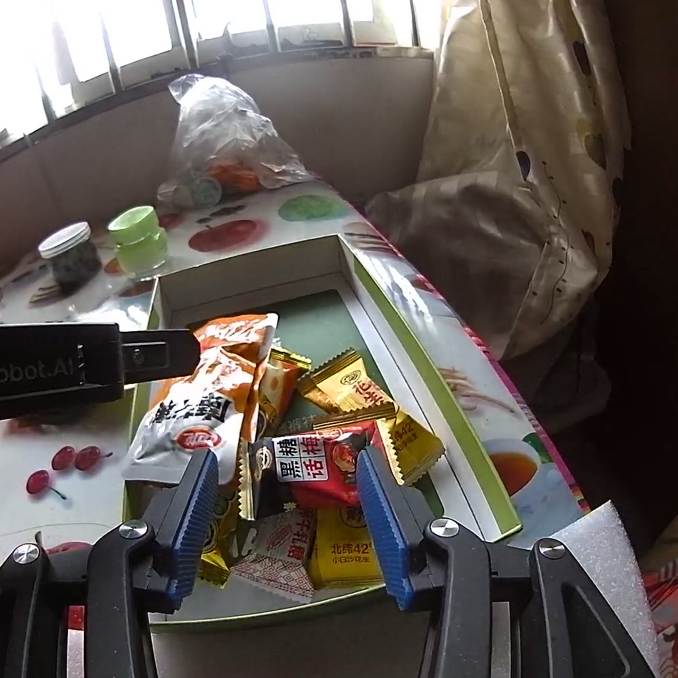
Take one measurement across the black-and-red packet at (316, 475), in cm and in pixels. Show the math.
Physical span: about 3.0 cm
Edge pixels: (311, 431), (321, 507)
Apparent span = sqrt((321 - 311)^2 + (507 - 431)^2) = 77 px
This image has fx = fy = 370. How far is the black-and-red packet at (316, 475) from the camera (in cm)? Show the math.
Distance from the camera = focal length * physical span / apparent span = 370 * 3.0 / 77 = 14.4 cm
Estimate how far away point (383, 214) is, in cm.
61.8
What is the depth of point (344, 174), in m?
0.627
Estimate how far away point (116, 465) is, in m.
0.198
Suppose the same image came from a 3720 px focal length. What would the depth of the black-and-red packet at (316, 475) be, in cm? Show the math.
Distance from the camera = focal length * physical span / apparent span = 3720 * 3.0 / 77 = 144.9 cm
